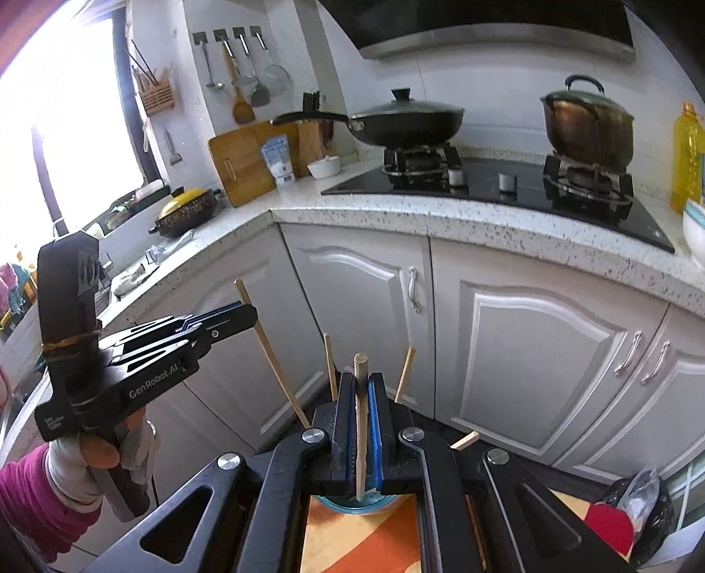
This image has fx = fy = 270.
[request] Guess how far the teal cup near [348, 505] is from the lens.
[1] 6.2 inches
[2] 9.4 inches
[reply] 2
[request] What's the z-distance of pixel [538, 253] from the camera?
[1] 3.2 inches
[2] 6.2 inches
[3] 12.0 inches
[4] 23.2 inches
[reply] 3
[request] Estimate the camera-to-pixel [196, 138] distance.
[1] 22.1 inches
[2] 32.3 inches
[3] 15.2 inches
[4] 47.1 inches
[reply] 2
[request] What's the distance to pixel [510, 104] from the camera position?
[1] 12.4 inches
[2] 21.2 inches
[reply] 2
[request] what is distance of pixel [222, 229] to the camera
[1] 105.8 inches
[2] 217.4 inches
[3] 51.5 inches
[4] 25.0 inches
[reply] 4
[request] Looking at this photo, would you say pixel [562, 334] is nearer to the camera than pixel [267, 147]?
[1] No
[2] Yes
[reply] 2
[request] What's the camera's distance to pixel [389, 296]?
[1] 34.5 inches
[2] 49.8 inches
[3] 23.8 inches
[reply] 3
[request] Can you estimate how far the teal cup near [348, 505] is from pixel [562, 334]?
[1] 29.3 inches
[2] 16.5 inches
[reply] 2
